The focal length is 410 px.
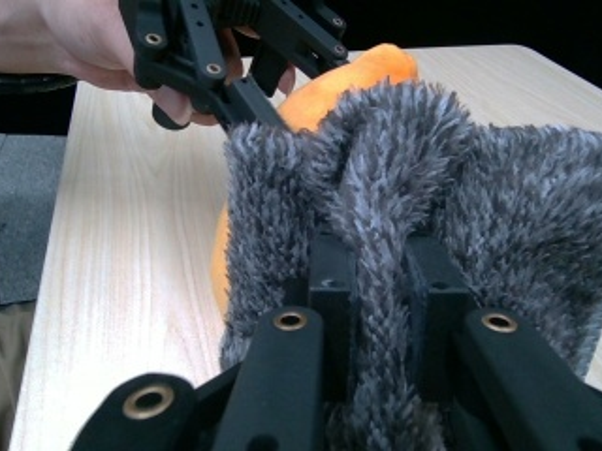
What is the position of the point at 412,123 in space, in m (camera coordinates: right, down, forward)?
(0.024, -0.022, 0.085)

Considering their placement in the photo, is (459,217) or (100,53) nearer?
(459,217)

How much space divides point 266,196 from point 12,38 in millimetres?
232

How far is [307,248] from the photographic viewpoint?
92mm

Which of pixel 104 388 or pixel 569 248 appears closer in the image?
pixel 569 248

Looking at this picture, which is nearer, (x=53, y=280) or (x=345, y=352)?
(x=345, y=352)

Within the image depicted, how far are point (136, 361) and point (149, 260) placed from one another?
0.230 feet

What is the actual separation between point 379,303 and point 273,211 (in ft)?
0.10

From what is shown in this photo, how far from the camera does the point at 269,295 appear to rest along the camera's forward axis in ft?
0.31

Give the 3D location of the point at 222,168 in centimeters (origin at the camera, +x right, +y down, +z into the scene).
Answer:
(-6.3, -4.7, 33.9)

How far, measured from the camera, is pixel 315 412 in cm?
5.0

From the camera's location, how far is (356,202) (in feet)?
0.28

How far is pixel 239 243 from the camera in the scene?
90 mm

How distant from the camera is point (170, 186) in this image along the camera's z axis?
1.042ft

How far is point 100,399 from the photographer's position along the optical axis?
0.20 m

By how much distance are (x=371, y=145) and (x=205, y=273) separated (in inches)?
7.66

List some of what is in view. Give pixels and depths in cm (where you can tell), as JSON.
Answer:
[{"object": "orange plush", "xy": [358, 76]}, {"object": "grey cloth", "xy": [533, 198], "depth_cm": 8.7}]

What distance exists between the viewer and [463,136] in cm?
8.8
